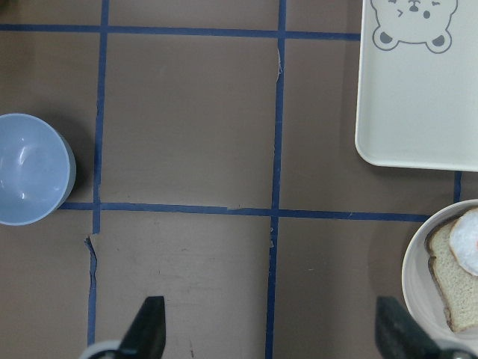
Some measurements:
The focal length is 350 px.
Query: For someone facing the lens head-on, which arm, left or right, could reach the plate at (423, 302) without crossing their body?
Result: Left.
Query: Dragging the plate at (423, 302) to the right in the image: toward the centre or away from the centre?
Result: Away from the centre.
